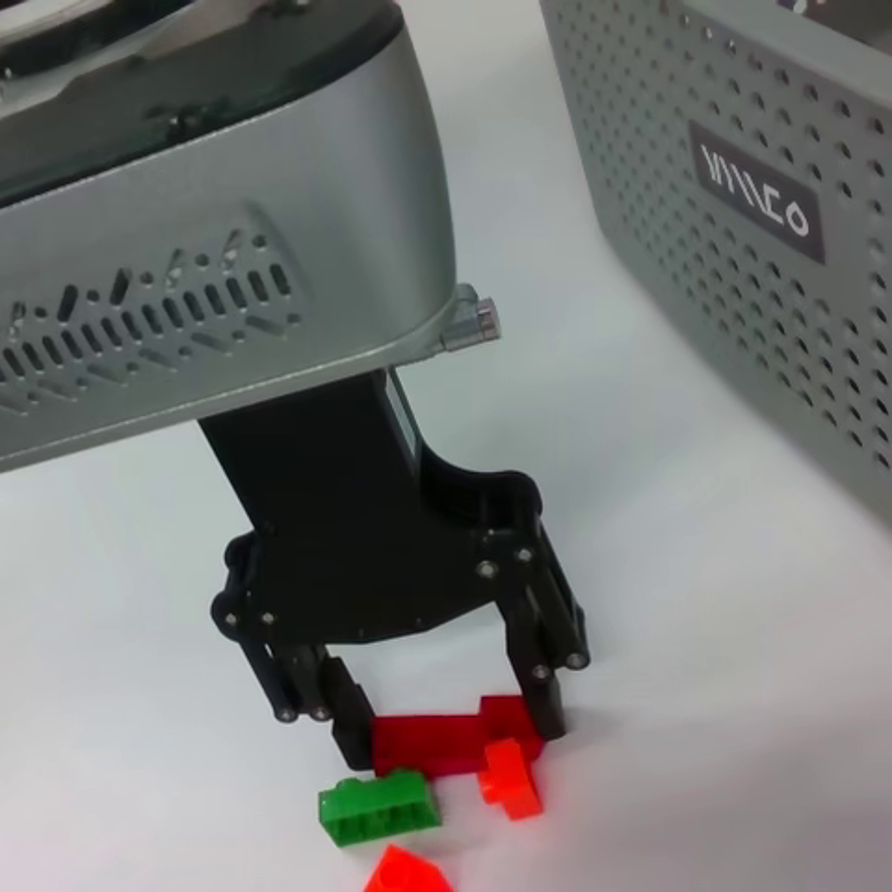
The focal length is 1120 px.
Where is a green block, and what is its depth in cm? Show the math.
Pixel: (361, 809)
Edge pixels: (319, 818), (432, 795)
Size in pixels = √((432 - 319)² + (818 - 795)²) = 115 px
True size ≈ 3.1 cm
Depth = focal length · true size / size in pixels = 1120 · 3.1 / 115 = 30.2 cm
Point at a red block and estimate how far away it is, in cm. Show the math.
Pixel: (432, 744)
Edge pixels: (373, 755), (532, 725)
Size in pixels = √((532 - 373)² + (755 - 725)²) = 162 px
True size ≈ 4.5 cm
Depth = focal length · true size / size in pixels = 1120 · 4.5 / 162 = 31.1 cm
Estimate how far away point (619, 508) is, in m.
0.360
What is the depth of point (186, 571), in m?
0.415
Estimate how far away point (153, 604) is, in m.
0.410
